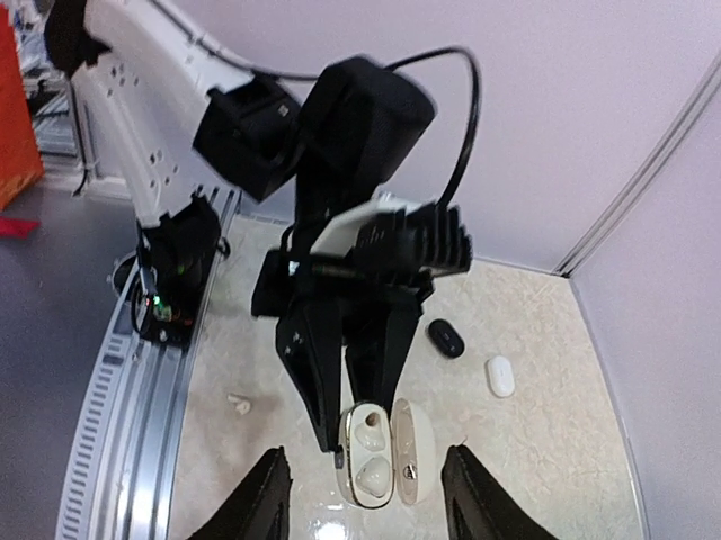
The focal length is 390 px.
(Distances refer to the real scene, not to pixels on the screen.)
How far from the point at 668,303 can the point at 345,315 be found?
0.645 m

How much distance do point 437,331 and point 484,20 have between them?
0.454 meters

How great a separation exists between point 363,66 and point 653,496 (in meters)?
0.767

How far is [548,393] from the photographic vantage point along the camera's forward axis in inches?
22.10

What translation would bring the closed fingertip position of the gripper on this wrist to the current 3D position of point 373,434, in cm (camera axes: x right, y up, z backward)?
(0.4, -2.8, -8.0)

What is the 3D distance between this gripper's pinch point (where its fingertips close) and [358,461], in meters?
0.083

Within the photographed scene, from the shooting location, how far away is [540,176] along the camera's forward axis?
636mm

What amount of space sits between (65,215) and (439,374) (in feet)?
2.147

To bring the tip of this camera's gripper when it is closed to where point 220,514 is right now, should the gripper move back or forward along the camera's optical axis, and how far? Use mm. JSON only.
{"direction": "back", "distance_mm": 33}

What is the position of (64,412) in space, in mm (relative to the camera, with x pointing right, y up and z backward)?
(-353, -171, -339)

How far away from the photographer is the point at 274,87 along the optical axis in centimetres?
27.8

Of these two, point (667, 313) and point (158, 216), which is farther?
point (667, 313)

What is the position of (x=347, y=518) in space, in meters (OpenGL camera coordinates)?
(-0.016, -0.283, -0.372)

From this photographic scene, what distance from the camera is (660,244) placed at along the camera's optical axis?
0.569 meters

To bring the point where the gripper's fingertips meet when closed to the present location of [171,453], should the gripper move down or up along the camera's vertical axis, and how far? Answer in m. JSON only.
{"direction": "down", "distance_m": 0.156}

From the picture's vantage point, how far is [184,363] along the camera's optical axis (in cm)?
43.5

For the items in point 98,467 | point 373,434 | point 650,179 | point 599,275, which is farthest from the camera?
point 599,275

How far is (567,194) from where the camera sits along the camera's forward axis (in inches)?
26.20

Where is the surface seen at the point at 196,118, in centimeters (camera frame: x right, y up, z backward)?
(-12.0, 10.9, -24.7)

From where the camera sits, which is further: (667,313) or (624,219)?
(624,219)

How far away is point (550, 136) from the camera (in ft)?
1.874

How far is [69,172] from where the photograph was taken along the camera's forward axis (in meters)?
0.566

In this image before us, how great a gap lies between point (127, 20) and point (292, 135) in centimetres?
18.0

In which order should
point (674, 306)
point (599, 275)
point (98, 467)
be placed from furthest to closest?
point (599, 275) → point (674, 306) → point (98, 467)

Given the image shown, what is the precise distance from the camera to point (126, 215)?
55.0 centimetres

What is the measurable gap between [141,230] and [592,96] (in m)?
0.679

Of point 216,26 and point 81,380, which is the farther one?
point 216,26
